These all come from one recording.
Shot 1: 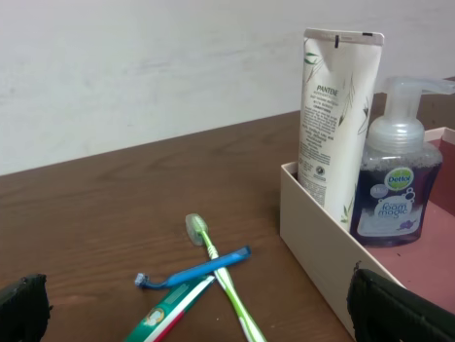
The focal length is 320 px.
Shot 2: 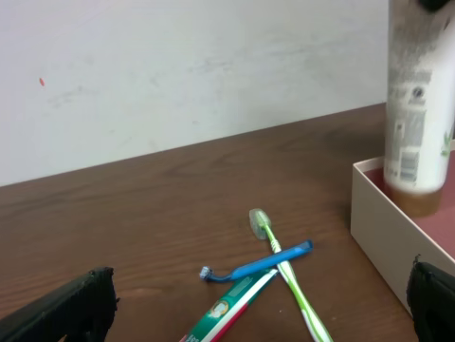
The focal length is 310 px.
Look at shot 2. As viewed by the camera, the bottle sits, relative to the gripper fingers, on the right.
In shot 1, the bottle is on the right.
